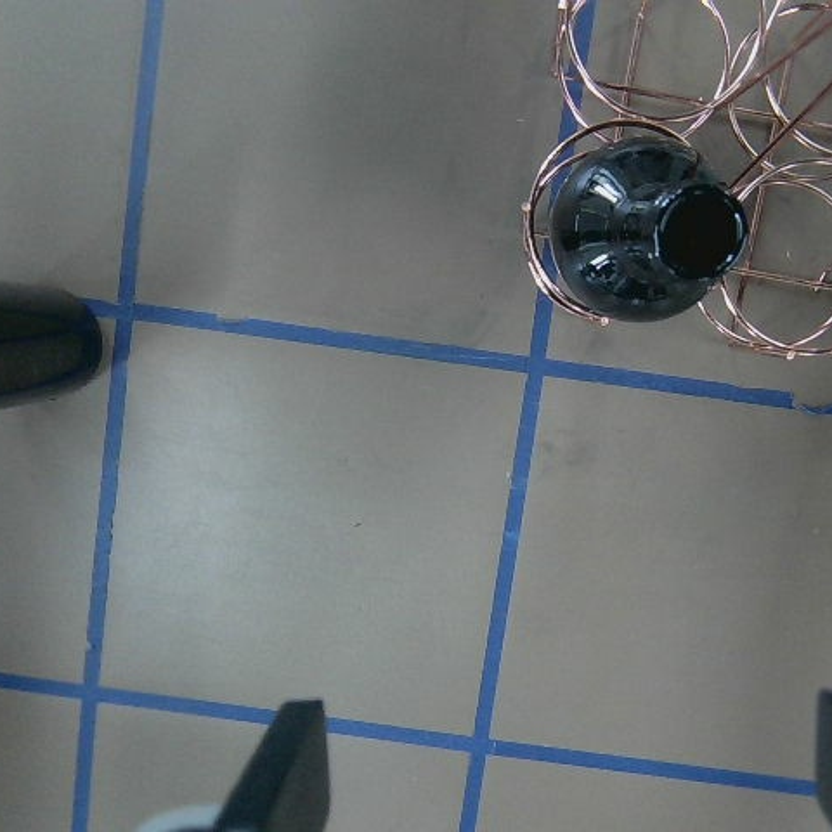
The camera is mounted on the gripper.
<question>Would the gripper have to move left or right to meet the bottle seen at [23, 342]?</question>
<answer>left</answer>
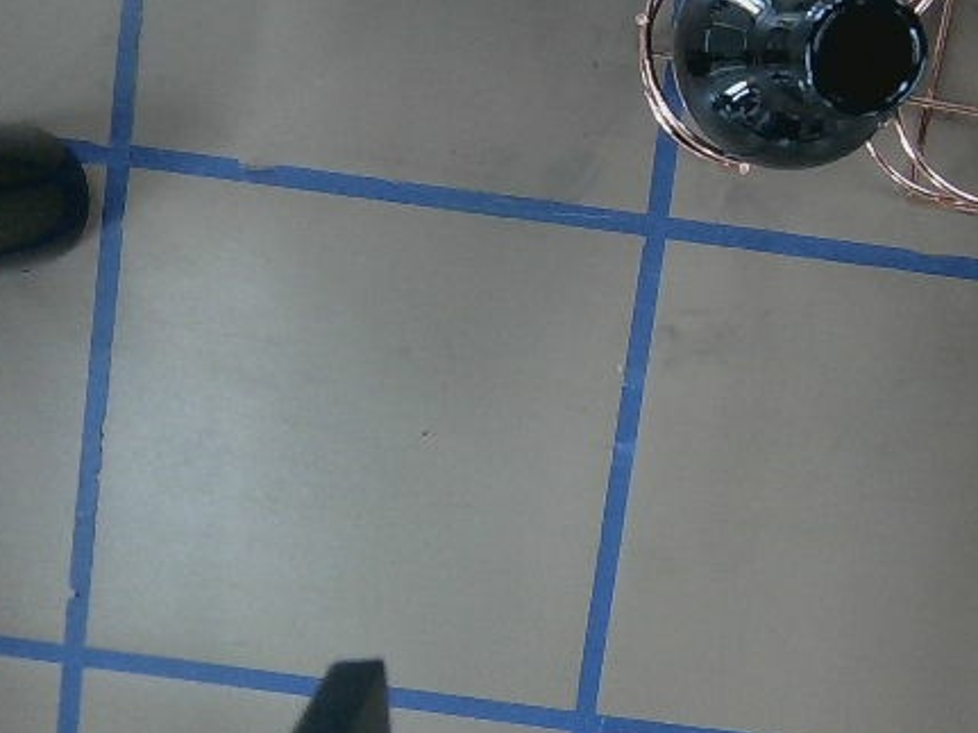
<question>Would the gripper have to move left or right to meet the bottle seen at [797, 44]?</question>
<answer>right</answer>
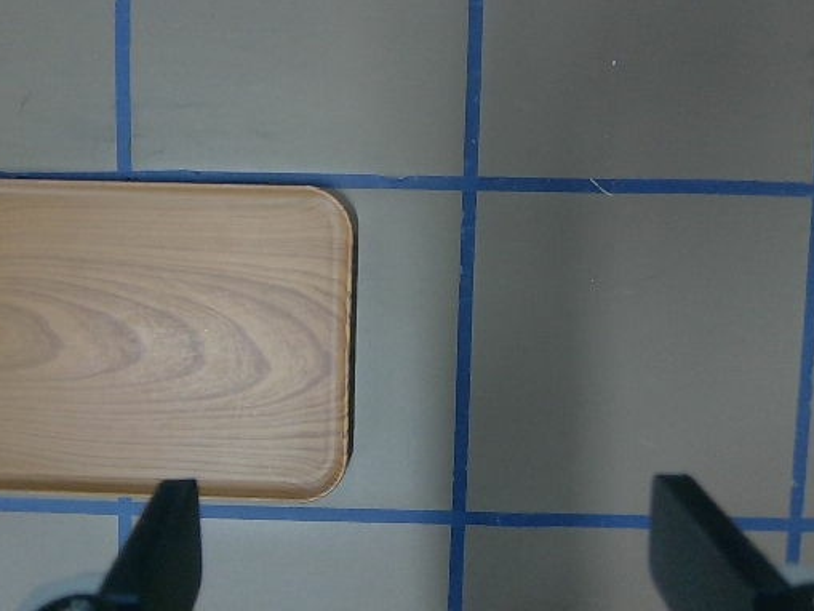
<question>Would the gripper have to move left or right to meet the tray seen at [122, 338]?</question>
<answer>left</answer>
